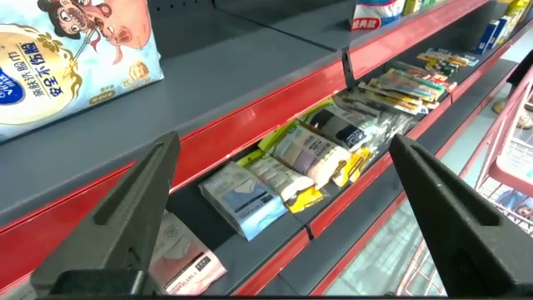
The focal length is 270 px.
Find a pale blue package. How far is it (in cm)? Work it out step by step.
Location: (245, 200)
Edges: (224, 216), (261, 181)
Apparent span = sqrt((261 - 224)^2 + (216 - 181)^2) = 51 px
Physical span: about 12.6 cm
Distance from the camera = focal length * physical span / apparent span = 270 * 12.6 / 51 = 66.7 cm
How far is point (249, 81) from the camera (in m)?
0.305
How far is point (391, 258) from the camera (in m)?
1.122
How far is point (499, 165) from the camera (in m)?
0.498
